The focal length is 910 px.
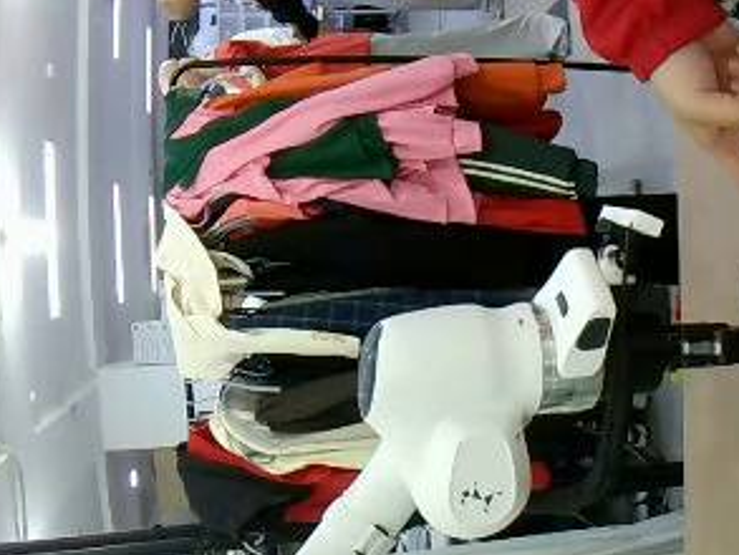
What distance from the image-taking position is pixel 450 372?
0.64 m

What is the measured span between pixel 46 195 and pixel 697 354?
4.57 metres

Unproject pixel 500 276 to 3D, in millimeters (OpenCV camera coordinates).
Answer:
(279, -4, 1947)

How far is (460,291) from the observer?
1.96 m

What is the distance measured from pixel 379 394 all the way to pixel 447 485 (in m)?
0.08

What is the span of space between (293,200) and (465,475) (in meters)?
1.28

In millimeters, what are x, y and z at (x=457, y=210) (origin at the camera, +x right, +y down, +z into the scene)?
(176, -137, 1847)

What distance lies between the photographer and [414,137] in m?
1.83

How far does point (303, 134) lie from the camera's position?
182.7 centimetres

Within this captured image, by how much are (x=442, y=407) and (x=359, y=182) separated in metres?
1.23

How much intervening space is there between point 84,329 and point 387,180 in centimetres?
396.0

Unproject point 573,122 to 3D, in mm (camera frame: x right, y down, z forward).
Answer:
(796, -624, 3537)

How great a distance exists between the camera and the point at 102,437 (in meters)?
5.39

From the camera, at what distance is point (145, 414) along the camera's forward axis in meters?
5.45

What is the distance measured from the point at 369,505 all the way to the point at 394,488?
24 millimetres

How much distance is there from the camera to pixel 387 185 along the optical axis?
1.85 m

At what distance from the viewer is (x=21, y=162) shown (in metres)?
4.41

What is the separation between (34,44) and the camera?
15.280 ft
